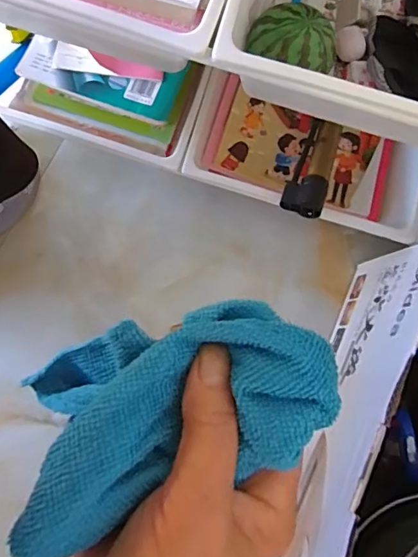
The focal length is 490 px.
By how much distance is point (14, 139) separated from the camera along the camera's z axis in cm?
51.3

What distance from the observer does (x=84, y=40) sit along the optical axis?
0.39m

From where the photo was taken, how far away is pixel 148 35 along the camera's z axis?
30.8 cm

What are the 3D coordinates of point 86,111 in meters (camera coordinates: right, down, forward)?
(-0.153, -0.211, 0.578)

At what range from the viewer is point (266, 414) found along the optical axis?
196 mm

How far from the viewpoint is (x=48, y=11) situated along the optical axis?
318 mm

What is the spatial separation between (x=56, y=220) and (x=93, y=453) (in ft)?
1.87

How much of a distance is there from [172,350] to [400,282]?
1.349 ft

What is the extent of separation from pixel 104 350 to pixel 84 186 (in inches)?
20.62

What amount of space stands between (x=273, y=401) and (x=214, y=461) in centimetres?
2.8

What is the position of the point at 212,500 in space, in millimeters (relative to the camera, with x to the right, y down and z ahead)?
(1, 68, 187)

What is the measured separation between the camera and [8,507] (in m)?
0.66

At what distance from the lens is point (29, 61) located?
50.9 centimetres

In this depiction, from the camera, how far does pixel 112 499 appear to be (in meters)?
0.19

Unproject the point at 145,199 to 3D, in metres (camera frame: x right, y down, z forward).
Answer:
(-0.091, -0.121, 0.702)

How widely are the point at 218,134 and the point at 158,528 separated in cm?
48.3

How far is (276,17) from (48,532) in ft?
1.12

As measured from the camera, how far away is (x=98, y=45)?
15.57 inches
